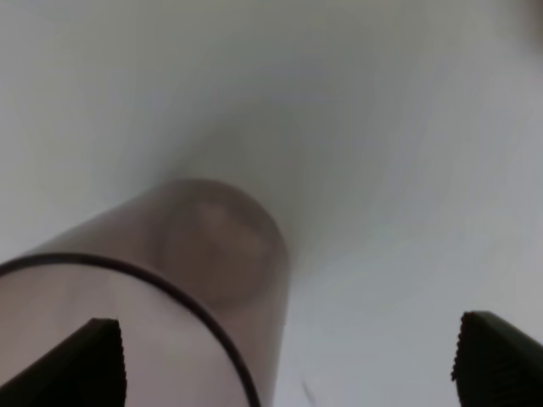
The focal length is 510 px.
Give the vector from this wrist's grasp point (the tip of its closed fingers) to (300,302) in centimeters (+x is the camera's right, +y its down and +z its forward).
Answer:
(0.6, 0.6, 7.2)

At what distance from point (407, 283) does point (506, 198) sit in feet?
0.147

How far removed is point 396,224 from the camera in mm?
184

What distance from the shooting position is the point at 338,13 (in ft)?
0.560

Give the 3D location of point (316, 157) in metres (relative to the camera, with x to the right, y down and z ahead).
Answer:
(0.014, -0.018, 0.182)

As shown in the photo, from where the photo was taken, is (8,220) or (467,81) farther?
(8,220)

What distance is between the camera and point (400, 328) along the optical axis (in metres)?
0.193

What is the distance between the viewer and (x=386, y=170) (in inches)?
7.11

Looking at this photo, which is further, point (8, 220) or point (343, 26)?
point (8, 220)

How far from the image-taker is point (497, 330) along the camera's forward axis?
106 mm

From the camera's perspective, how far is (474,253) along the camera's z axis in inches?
7.23

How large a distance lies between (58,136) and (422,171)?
0.436ft

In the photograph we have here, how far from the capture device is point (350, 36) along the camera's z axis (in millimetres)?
172

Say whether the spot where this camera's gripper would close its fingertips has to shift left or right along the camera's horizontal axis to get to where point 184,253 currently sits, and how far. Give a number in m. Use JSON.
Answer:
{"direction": "left", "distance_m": 0.038}

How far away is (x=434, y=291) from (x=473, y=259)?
0.059 ft

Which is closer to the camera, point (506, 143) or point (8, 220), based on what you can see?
point (506, 143)

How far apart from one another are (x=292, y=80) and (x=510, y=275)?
103mm

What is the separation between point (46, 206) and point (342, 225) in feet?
0.370

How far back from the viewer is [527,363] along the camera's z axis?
0.306ft

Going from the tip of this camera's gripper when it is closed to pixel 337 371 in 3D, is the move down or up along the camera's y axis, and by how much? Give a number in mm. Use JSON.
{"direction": "down", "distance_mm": 34}

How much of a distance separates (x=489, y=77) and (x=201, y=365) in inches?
5.88

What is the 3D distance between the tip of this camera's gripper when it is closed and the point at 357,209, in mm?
73

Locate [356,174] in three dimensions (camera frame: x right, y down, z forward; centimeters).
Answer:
(2.9, -1.2, 18.2)

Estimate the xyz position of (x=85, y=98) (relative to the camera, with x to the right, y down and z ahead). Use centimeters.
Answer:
(-6.9, -3.9, 18.7)

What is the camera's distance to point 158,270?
0.198 meters
